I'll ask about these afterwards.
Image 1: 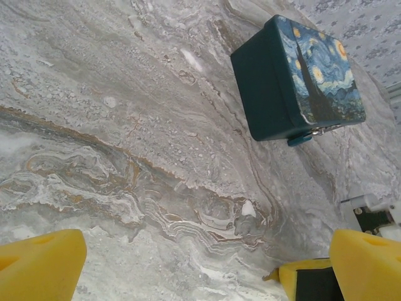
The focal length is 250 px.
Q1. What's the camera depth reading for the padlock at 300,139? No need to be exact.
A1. 0.33 m

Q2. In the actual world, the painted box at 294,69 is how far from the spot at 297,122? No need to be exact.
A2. 0.06 m

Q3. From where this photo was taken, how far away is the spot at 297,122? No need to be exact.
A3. 0.25 m

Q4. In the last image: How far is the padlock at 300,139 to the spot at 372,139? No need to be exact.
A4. 0.32 m

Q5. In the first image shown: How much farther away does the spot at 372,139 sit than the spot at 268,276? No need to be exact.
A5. 0.28 m

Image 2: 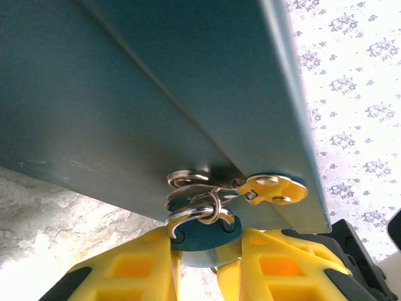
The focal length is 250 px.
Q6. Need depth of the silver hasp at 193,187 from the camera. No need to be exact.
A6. 0.08 m

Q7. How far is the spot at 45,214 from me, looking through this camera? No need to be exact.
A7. 0.10 m

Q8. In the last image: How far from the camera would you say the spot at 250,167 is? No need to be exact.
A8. 0.07 m

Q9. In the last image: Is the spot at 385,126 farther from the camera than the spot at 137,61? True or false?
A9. true

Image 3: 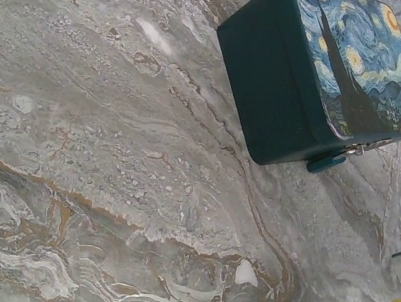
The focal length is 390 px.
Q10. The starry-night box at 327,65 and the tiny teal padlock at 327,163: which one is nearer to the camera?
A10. the starry-night box

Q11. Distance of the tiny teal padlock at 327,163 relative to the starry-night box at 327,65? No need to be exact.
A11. 0.10 m

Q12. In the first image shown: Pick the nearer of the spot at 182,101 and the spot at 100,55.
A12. the spot at 100,55

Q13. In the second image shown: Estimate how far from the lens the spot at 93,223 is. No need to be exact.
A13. 0.12 m

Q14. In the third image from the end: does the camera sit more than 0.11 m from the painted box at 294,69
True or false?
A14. true

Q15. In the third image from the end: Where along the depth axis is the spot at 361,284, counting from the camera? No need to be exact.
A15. 0.08 m

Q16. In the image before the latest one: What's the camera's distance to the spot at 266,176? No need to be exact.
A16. 0.07 m

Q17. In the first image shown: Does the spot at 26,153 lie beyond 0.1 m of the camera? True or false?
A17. true

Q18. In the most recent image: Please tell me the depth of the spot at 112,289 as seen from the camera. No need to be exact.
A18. 0.21 m

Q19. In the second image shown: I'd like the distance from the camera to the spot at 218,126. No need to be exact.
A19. 0.05 m

